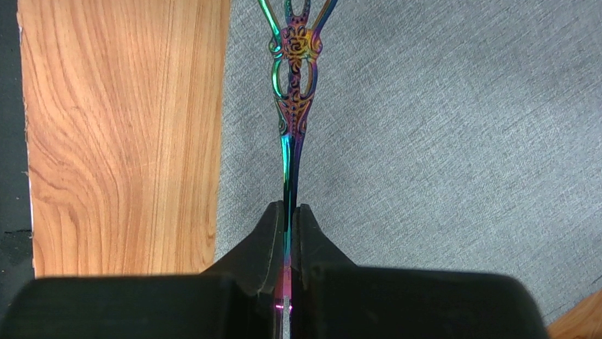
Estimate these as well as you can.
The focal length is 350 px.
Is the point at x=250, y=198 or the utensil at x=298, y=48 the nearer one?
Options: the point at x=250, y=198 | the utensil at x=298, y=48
the utensil at x=298, y=48

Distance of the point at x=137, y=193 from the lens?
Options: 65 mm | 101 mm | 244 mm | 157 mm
157 mm

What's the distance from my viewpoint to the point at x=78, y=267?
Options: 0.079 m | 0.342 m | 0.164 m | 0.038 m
0.164 m

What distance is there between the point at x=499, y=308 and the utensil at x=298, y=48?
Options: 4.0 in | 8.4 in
4.0 in

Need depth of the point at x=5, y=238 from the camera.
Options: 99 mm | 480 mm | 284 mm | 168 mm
168 mm

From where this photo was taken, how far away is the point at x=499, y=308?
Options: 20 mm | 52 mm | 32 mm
32 mm

